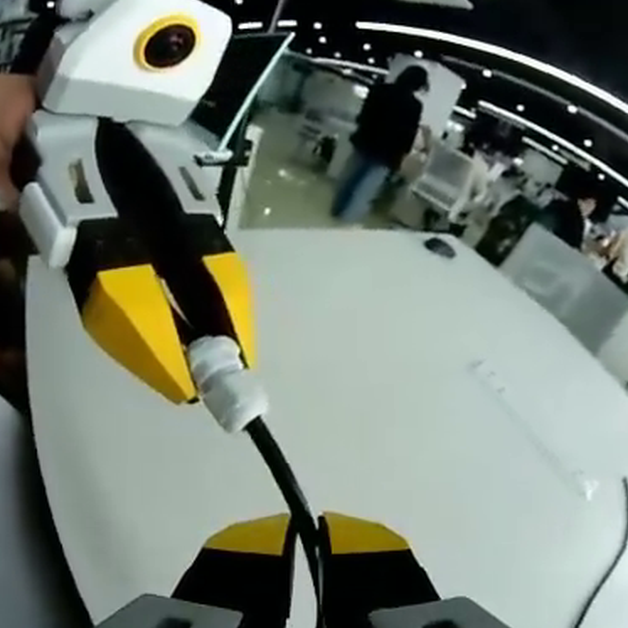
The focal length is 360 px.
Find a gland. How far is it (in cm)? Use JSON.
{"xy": [224, 384], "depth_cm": 10.7}
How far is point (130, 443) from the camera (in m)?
0.289
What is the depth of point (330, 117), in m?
4.065
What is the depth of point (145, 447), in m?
0.291
